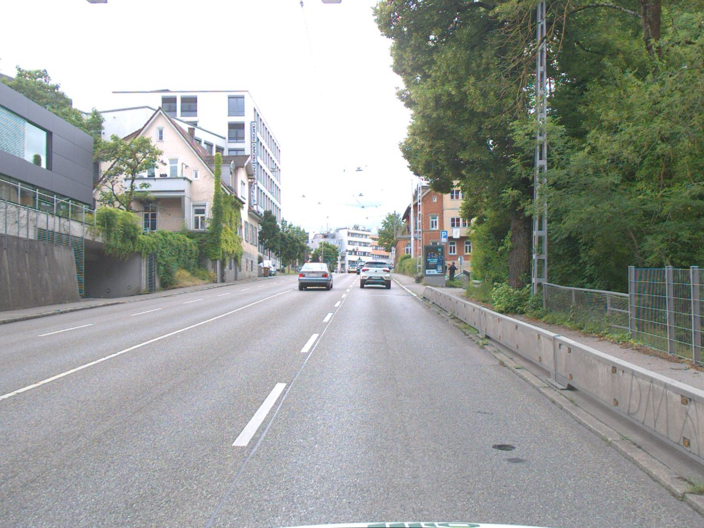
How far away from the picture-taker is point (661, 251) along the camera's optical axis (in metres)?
13.7

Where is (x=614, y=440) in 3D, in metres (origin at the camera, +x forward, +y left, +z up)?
(6.00, -2.25, -1.44)

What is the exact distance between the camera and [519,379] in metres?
9.34

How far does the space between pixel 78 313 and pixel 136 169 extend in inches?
1130

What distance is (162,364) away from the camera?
10502 millimetres

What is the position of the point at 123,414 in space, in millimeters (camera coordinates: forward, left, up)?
(7113, 2241, -1411)

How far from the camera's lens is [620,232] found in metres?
15.8

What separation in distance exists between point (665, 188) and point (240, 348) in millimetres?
10159

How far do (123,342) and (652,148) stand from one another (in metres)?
11.4

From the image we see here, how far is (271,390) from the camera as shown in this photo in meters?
8.47

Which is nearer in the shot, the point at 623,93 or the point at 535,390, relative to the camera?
the point at 535,390

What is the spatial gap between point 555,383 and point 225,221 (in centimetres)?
5184

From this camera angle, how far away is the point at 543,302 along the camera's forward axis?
1844 cm

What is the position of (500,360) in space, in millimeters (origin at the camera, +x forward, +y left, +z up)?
(11103, -2343, -1447)

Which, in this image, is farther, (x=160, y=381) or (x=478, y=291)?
(x=478, y=291)

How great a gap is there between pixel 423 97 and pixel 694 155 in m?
7.06

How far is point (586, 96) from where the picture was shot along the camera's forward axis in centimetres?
1876

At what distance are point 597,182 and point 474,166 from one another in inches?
373

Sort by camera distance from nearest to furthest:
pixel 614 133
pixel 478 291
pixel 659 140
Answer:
pixel 659 140
pixel 614 133
pixel 478 291

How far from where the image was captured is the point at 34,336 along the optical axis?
1587cm

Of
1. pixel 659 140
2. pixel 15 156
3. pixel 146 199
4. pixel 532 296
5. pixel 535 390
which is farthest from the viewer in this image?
pixel 146 199

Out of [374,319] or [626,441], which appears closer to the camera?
[626,441]

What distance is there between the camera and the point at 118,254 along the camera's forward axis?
41.2 meters
